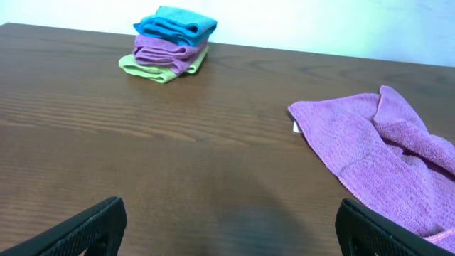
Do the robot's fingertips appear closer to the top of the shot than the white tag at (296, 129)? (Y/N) N.
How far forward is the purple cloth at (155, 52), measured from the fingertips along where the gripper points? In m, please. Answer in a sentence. The fingertips would draw level with the purple cloth at (155, 52) after a forward move of 0.357 m.
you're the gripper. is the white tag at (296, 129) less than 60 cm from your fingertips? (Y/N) Y
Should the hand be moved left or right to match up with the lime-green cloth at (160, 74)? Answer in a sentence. Compared with the jaws, the lime-green cloth at (160, 74) is off to the left.
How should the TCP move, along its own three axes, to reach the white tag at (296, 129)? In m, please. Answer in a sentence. In the end effector's frame, the offset from the fingertips to the white tag at (296, 129) is 0.106 m right, 0.089 m down and 0.256 m forward.
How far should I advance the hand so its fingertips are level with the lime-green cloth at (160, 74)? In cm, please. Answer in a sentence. Projected onto the approach axis, the distance from the fingertips to the lime-green cloth at (160, 74) comes to 35.0 cm.
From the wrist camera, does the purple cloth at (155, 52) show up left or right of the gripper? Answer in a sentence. To reach the purple cloth at (155, 52), the hand has to go left.
